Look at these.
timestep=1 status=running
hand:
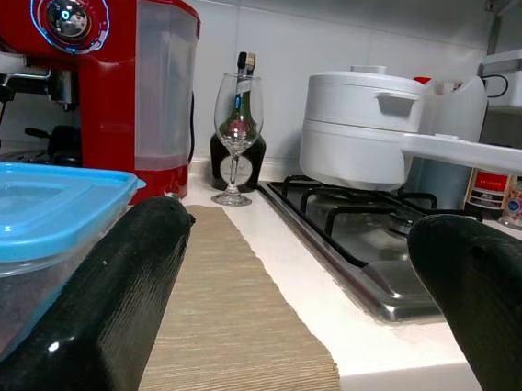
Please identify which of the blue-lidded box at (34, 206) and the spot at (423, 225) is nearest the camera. the spot at (423, 225)
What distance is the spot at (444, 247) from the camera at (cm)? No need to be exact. 8 cm
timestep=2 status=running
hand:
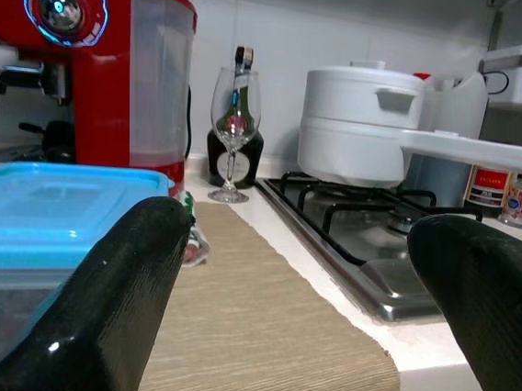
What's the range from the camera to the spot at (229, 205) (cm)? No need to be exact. 56 cm
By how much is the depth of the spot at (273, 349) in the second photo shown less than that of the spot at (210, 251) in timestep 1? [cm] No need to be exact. 15 cm
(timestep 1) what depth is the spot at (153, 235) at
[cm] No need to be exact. 8 cm
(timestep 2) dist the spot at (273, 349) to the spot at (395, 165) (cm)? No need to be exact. 40 cm
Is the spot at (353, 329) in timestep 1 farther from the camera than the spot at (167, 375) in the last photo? yes
